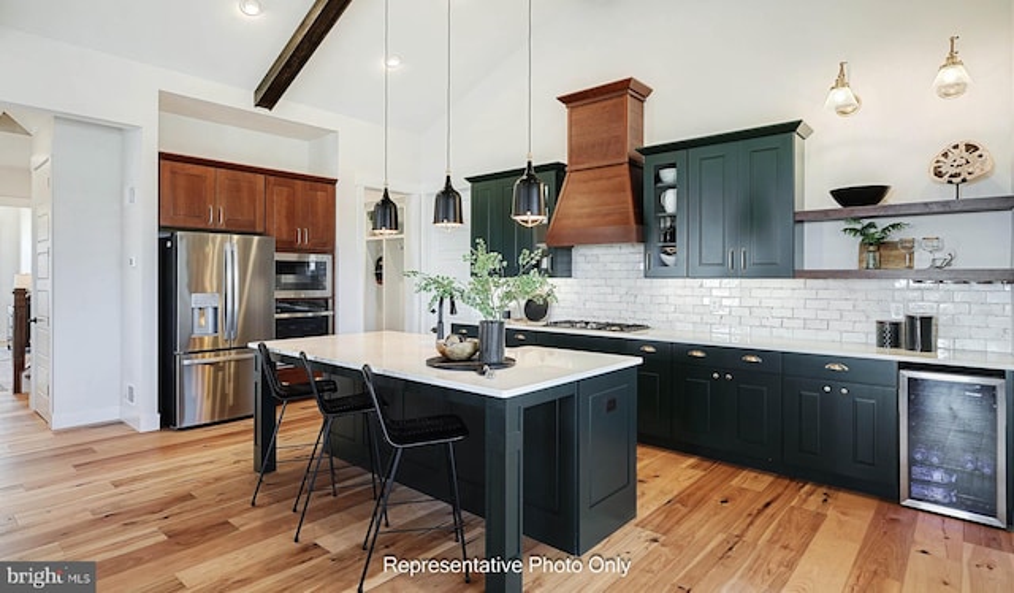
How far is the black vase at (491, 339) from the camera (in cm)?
280.5
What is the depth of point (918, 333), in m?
3.438
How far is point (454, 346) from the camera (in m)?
2.871
